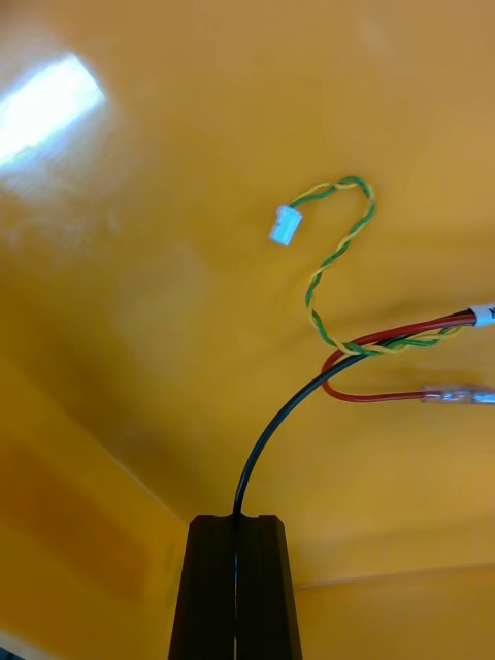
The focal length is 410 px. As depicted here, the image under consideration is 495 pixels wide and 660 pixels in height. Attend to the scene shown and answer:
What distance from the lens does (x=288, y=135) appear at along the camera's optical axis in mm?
94

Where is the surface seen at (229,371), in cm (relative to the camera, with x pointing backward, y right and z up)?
(-13.7, -0.3, -1.4)

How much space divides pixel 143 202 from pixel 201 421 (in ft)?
0.27

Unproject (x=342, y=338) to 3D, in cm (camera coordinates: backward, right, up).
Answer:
(-12.4, 3.2, -0.3)

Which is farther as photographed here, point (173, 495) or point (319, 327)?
point (173, 495)

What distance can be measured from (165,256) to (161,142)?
0.03 m

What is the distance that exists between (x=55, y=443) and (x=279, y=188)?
12.2 cm

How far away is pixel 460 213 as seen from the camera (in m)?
0.10

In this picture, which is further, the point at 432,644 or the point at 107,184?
the point at 432,644

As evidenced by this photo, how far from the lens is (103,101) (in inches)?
3.74

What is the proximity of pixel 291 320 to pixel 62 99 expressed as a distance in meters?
0.08

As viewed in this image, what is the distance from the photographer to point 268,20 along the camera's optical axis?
0.08 meters

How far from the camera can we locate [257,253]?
0.366 feet

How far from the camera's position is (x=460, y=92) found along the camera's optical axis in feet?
0.28

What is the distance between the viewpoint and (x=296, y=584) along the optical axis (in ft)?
0.71

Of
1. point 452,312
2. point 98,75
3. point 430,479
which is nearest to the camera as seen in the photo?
point 98,75

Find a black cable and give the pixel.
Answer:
(276, 425)

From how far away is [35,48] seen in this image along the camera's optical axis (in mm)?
91
